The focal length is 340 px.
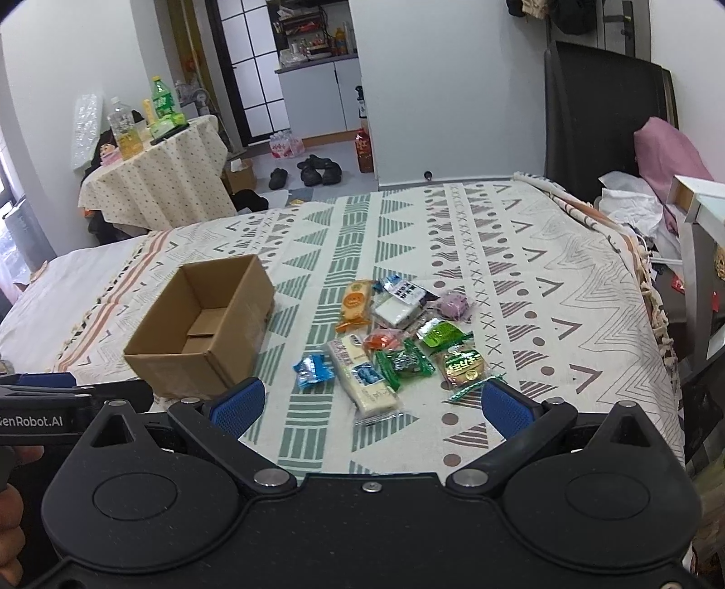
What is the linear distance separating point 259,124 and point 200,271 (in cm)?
310.5

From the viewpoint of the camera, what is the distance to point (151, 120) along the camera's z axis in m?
0.97

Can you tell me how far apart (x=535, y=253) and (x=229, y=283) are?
48.8 cm

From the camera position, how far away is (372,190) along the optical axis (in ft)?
5.83

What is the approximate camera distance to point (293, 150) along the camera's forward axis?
2.42 m

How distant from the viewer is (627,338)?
326mm

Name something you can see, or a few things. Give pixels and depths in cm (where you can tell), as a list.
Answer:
- pink pillow [671,154]
- blue packet [313,369]: 37.7 cm
- long white bar [365,376]: 35.8 cm
- empty brown cardboard box [204,324]: 49.4 cm
- orange packet [356,304]: 45.5 cm

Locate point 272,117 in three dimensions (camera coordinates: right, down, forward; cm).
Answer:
(-97.9, -177.9, 288.6)

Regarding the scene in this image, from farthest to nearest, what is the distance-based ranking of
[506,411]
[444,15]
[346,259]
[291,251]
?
[444,15] → [291,251] → [346,259] → [506,411]

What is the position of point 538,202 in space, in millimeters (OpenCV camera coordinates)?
(324, -187, 581)

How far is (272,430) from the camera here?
35.1cm

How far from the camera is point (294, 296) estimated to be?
1.721 ft

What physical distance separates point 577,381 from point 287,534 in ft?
1.23

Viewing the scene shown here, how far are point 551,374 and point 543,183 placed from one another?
48.4 centimetres

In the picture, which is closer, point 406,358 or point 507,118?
point 406,358

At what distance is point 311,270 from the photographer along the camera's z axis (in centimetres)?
57.6

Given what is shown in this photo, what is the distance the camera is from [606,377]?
1.015ft

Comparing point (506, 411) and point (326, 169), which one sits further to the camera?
point (326, 169)
